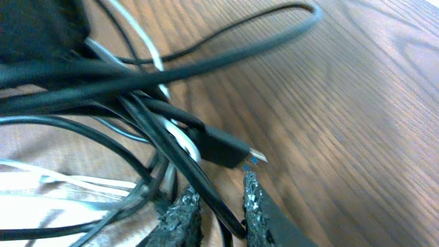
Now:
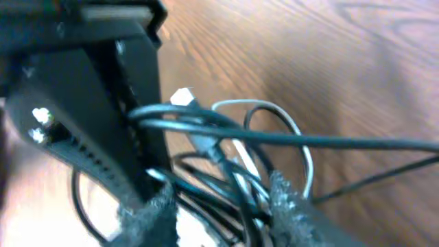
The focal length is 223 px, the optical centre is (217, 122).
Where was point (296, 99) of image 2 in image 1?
[269, 115]
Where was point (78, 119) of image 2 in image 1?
moved
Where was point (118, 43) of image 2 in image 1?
moved
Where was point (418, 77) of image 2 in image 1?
[428, 121]
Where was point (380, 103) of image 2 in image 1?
[383, 150]
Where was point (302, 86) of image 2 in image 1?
[280, 95]
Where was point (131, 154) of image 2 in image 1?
moved
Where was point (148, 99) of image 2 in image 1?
moved
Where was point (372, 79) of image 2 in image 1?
[374, 109]
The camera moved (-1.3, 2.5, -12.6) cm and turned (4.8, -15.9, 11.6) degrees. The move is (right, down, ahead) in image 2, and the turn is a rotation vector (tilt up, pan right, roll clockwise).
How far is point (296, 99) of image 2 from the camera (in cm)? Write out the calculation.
Same point in image 1: (269, 115)
Lens distortion: small
Without the rotation = (269, 115) rotated by (-4.8, 15.9, -11.6) degrees = (339, 116)
Shift in x = 339 − 296 = 43 px
Pixels from centre = 339 − 217 = 122 px
Depth = (focal length × move right − pixels from centre × move ahead) / shift = (223 × (-1.3) − 122 × (-12.6)) / 43 = (-289.9 − (-1537.2)) / 43 = 1247.3 / 43 = 29.0 cm
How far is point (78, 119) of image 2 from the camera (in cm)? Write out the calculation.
Same point in image 1: it moved, so can't triangulate
Depth ≈ 7.7 cm
